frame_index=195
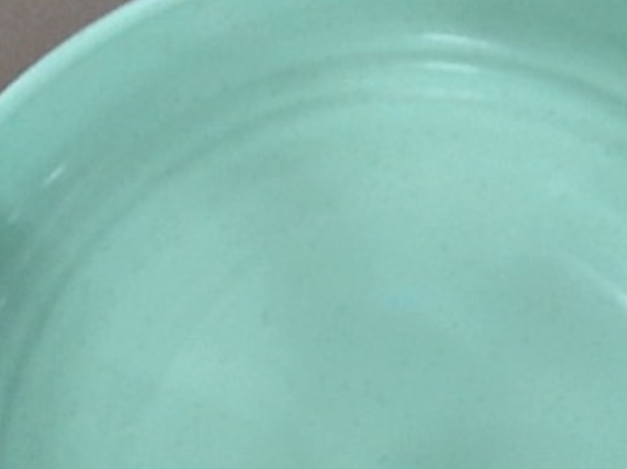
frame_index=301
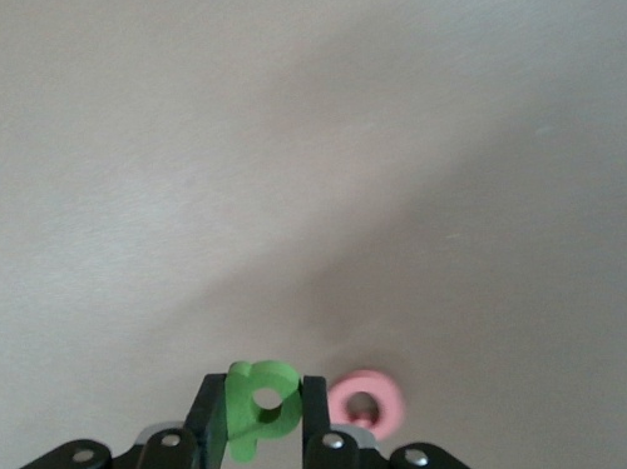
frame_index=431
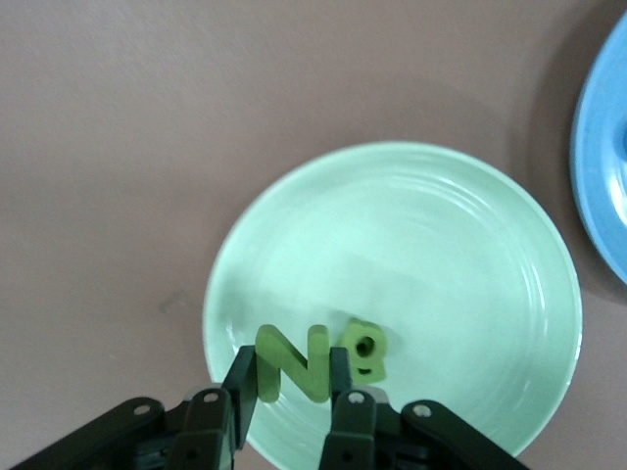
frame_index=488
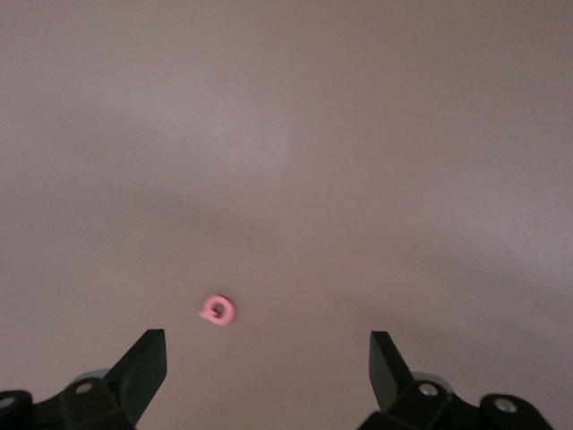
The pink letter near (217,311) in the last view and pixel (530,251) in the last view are 33.3 cm apart.
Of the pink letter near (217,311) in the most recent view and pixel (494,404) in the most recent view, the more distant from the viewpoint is the pink letter near (217,311) in the most recent view.
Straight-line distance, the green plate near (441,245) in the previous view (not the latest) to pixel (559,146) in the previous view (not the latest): 8.6 cm.
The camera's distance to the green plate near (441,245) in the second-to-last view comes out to 21.4 cm.
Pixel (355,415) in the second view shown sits 21.9 cm from the camera.
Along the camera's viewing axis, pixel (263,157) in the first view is 17.2 cm out.
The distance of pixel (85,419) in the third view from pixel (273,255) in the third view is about 16.2 cm.
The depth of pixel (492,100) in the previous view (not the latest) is 20.7 cm.
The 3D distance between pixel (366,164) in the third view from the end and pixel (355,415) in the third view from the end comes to 11.2 cm.
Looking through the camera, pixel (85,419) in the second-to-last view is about 23.8 cm away.
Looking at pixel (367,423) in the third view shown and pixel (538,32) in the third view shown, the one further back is pixel (538,32) in the third view shown.
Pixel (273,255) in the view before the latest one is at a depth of 21.4 cm.
